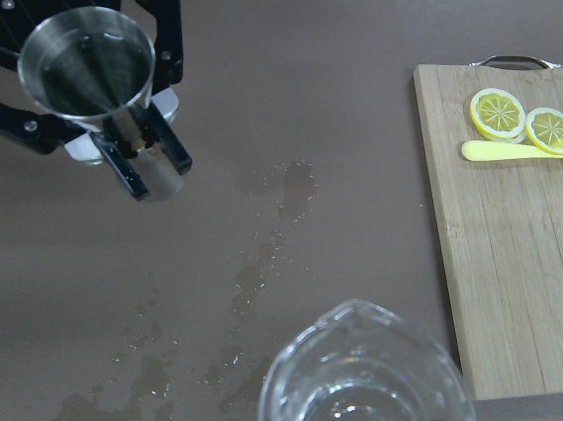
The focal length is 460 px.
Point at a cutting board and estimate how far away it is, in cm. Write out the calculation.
Location: (539, 261)
Endpoints: (521, 72), (551, 392)
Apparent size = √((551 − 521)² + (392 − 72)²) = 321 px
Actual size ≈ 32.4 cm
Depth = focal length × actual size / apparent size = 460 × 32.4 / 321 = 46.4 cm
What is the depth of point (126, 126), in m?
0.19
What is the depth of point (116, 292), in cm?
38.4
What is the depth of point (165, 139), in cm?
21.6
